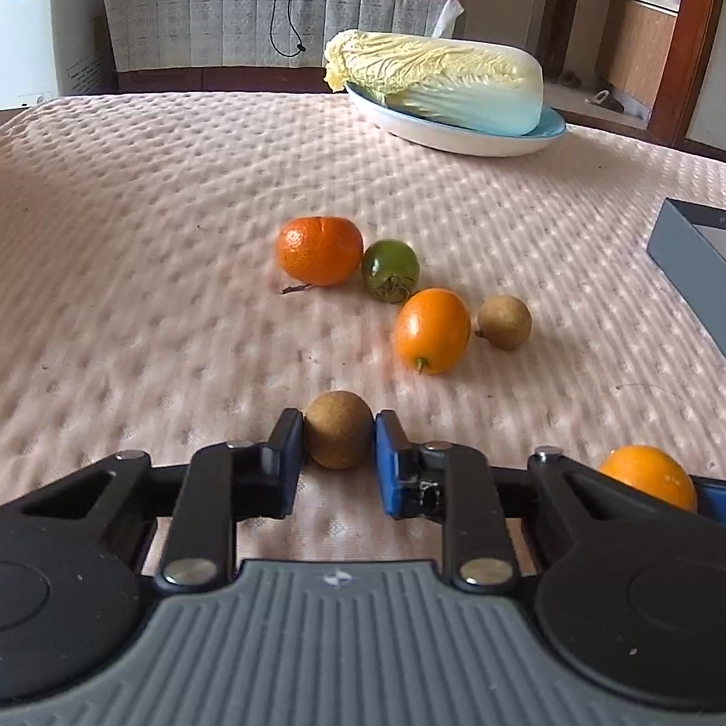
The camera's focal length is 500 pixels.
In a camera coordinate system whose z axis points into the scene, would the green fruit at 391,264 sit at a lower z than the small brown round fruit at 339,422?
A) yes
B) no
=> B)
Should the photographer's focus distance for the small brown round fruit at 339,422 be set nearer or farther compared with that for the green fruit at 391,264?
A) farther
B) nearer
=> B)
